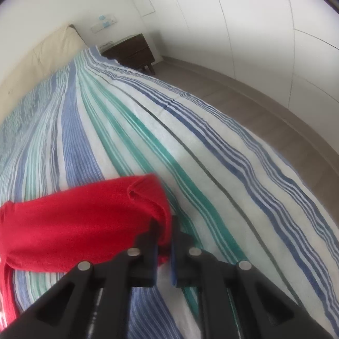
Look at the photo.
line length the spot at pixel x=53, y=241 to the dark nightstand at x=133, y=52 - 1392 millimeters.
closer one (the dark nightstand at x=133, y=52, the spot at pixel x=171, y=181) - The spot at pixel x=171, y=181.
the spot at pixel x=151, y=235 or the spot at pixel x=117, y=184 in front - The spot at pixel x=151, y=235.
